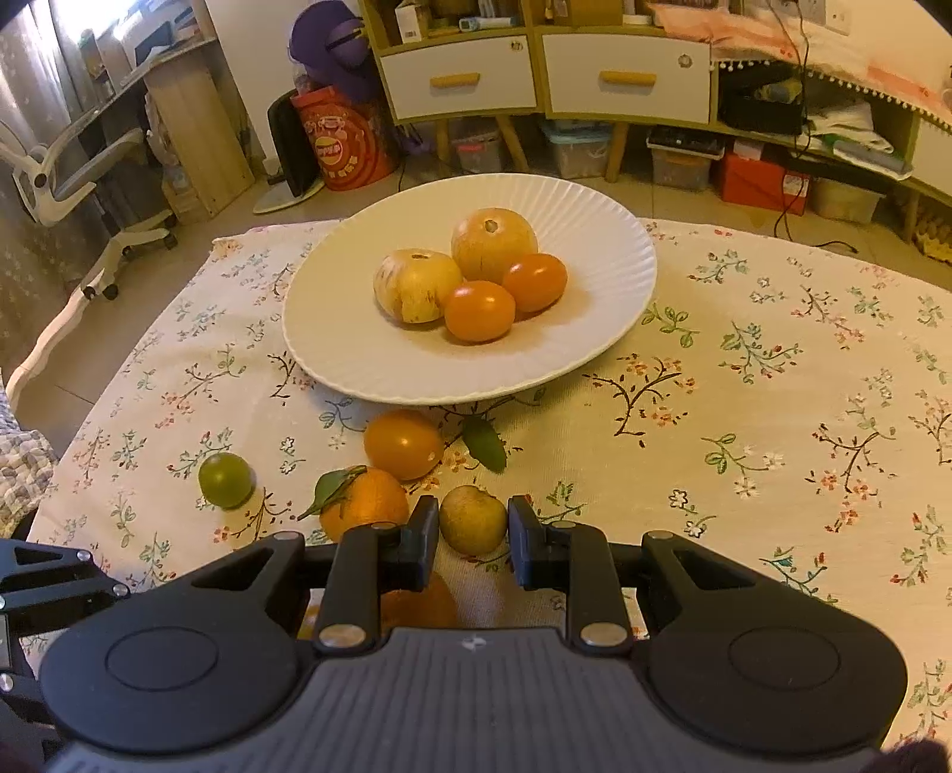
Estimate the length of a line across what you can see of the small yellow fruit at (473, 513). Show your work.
True span ≈ 2.2 cm
Edge pixels: (473, 486), (473, 555)
Apparent span = 555 − 486 = 69 px
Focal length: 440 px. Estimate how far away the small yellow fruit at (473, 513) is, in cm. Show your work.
Depth = focal length × true span / apparent span = 440 × 2.2 / 69 = 14.0 cm
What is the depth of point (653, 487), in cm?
17.2
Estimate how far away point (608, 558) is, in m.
0.079
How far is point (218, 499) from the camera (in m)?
0.197
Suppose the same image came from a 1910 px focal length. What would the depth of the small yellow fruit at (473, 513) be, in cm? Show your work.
Depth = focal length × true span / apparent span = 1910 × 2.2 / 69 = 60.9 cm
